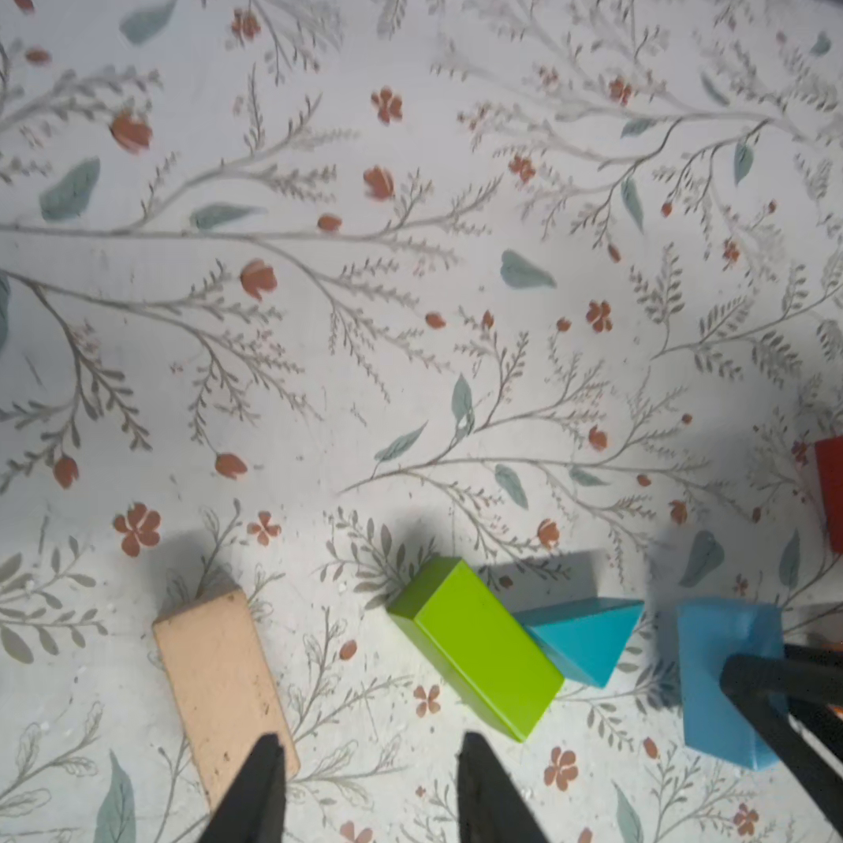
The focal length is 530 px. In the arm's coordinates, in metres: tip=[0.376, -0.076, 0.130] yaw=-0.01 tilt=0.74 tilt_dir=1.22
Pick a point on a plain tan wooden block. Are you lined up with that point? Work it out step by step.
Plain tan wooden block: pixel (221, 682)
Where the gripper would land if lowered vertically: (282, 669)
Error right in the picture ≈ -0.022 m
Error up in the picture ≈ 0.001 m
Picture right, in the arm's axes = (cos(yaw), sin(yaw)) = (cos(-0.01), sin(-0.01)) = (1.000, -0.010)
Picture up, in the arm's axes = (-sin(yaw), cos(yaw)) = (0.010, 1.000)
Move = error right * picture right + error up * picture up = -0.022 * (1.000, -0.010) + 0.001 * (0.010, 1.000) = (-0.022, 0.001) m
New position = tip + move = (0.376, -0.076) + (-0.022, 0.001) = (0.354, -0.075) m
Length of the move = sqrt((-0.022)^2 + 0.001^2) = 0.022 m
Lined up (within 0.02 m)? 0.022 >= 0.02, so no
